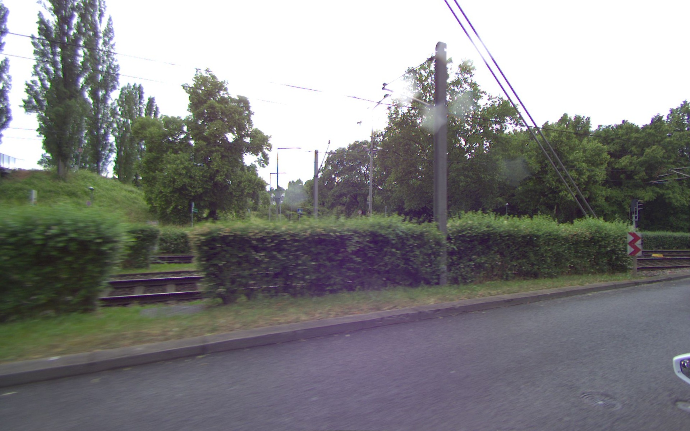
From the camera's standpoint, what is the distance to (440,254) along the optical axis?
25.8 ft

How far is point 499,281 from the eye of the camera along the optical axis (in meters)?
7.48

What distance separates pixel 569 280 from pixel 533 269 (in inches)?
50.4

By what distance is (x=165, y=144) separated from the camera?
33845mm

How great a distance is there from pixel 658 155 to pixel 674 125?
634 centimetres

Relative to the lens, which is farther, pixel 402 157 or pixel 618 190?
pixel 618 190

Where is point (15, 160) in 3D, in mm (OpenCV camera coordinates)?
(-32772, -5430, 34901)

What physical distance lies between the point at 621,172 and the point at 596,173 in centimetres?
617

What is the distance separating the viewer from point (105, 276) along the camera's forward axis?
5.17 m

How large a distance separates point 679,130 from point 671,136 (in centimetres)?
215

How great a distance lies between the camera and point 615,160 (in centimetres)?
4212

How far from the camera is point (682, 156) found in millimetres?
39863

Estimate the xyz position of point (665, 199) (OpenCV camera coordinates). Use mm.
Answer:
(34135, -1956, 38015)

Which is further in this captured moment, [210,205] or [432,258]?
[210,205]

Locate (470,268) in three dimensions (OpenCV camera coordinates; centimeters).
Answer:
(287, 112, 826)

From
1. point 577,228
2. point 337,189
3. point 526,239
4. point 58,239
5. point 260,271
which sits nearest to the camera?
point 58,239

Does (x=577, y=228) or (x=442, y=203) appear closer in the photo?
(x=442, y=203)

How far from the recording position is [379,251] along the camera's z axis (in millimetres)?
7143

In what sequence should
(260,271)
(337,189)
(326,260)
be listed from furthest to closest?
(337,189)
(326,260)
(260,271)

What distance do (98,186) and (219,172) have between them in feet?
42.8

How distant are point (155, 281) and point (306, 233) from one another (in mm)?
4487

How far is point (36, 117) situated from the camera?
30.9m

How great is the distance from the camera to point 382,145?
3558 cm
